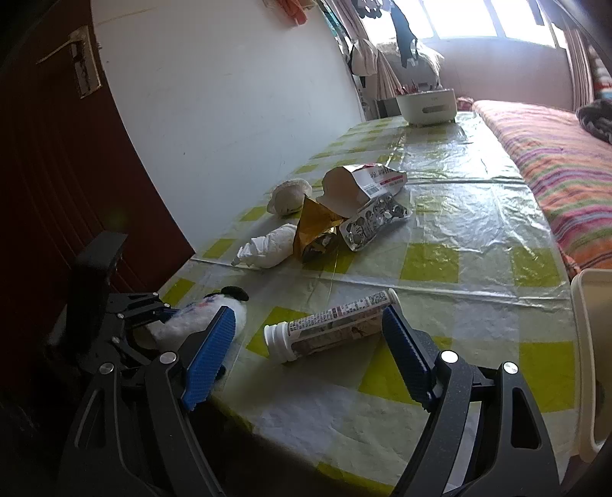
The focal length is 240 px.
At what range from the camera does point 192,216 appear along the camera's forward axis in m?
0.613

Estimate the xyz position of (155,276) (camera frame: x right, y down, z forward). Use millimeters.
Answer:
(-288, 49, 374)

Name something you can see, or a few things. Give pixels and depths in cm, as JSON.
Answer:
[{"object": "counter", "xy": [489, 229], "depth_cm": 20.4}, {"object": "printed tube", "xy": [336, 325], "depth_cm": 15.9}, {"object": "crumpled white tissue", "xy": [267, 248], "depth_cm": 27.3}, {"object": "yellow wrapper", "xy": [313, 229], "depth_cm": 27.2}, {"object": "foil blister pack", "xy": [375, 221], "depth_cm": 27.2}, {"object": "torn cardboard box", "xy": [359, 183], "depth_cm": 27.1}]

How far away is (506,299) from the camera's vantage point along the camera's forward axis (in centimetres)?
13.8

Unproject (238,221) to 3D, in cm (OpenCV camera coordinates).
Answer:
(-14.3, -6.1, 46.9)

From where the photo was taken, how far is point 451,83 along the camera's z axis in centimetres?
161.3

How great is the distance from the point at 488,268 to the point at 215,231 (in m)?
0.684

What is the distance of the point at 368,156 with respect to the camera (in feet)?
1.737

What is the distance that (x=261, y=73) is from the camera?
2.400ft

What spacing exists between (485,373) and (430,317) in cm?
10.5

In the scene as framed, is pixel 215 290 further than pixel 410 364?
Yes

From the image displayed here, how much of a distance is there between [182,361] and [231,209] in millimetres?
700

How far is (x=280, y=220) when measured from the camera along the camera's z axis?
0.398 metres

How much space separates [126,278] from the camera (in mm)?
331

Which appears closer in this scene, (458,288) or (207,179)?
(458,288)

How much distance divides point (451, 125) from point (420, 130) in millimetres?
117

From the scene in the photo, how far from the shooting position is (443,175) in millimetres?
334
